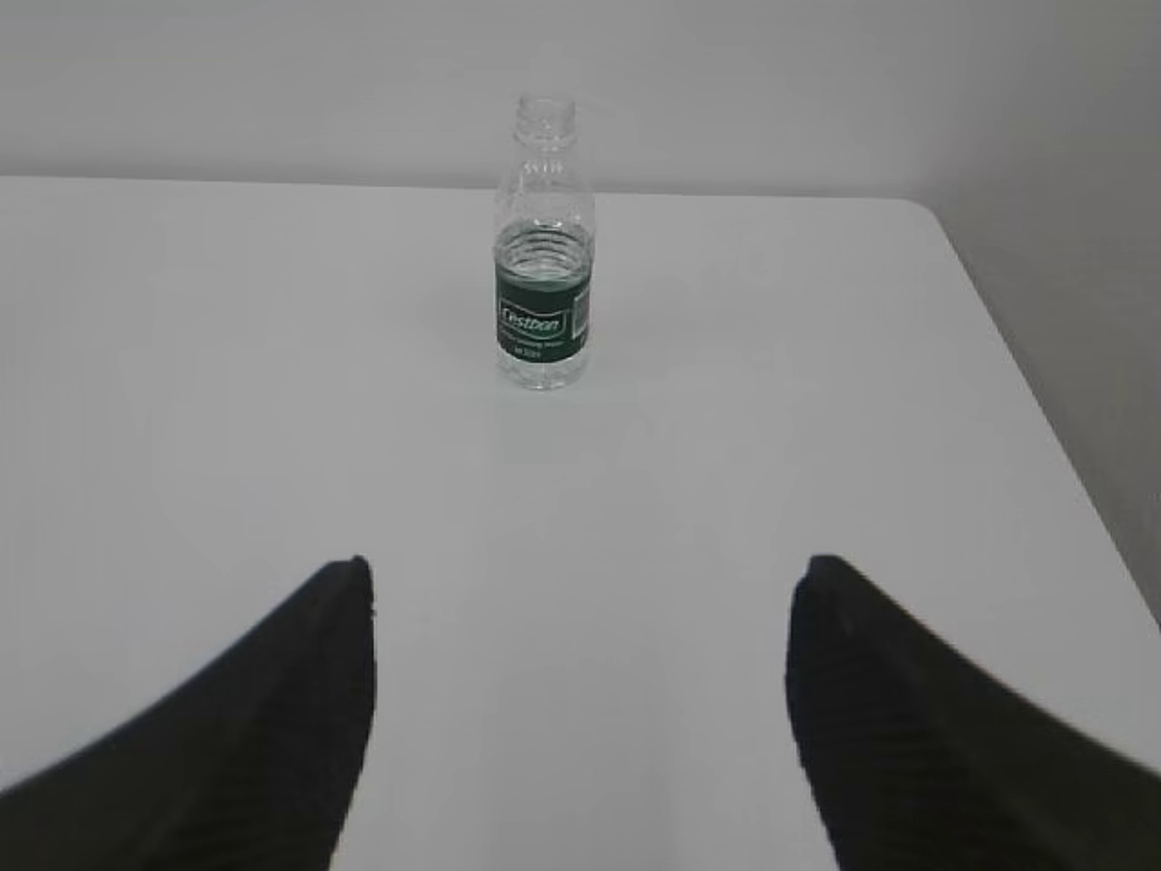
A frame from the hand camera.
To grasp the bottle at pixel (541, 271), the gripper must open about 56 mm.
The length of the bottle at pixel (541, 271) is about 174 mm.
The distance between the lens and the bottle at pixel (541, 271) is 500 mm.
